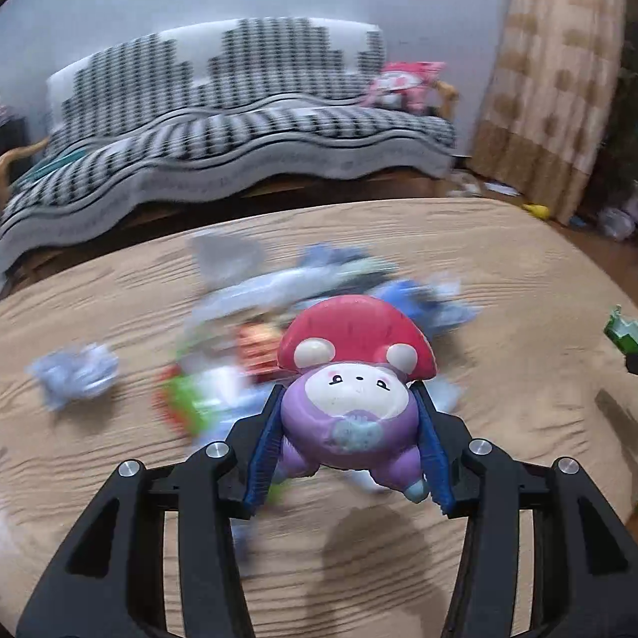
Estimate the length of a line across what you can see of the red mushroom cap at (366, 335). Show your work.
True size ≈ 5.5 cm
Endpoints: (287, 329), (427, 341)
Apparent size = √((427 - 287)² + (341 - 329)²) = 141 px
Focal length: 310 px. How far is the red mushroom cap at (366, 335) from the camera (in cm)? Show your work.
Depth = focal length · true size / apparent size = 310 · 5.5 / 141 = 12.1 cm
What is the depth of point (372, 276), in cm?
29.6
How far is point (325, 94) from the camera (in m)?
1.109
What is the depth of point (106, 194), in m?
0.594
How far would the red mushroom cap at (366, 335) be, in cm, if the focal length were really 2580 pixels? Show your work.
Depth = focal length · true size / apparent size = 2580 · 5.5 / 141 = 100.6 cm
